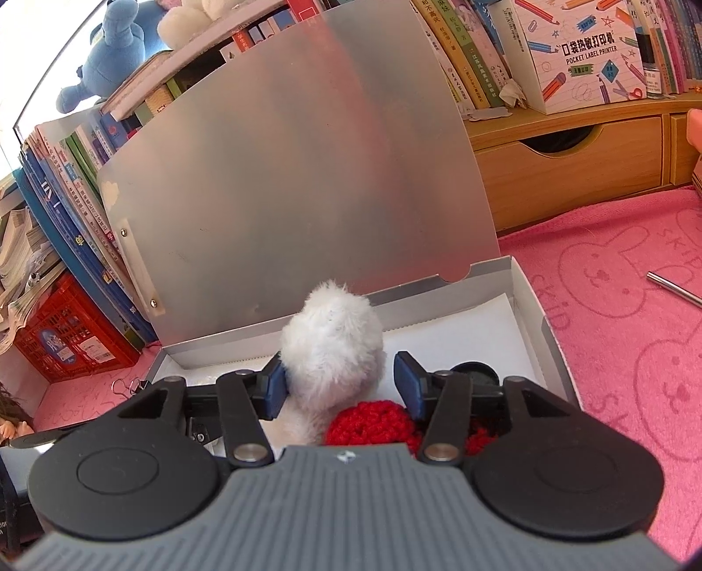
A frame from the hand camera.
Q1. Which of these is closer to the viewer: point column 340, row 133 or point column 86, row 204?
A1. Point column 340, row 133.

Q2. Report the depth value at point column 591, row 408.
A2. Approximately 12.1 centimeters.

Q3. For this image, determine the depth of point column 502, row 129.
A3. Approximately 20.0 centimeters.

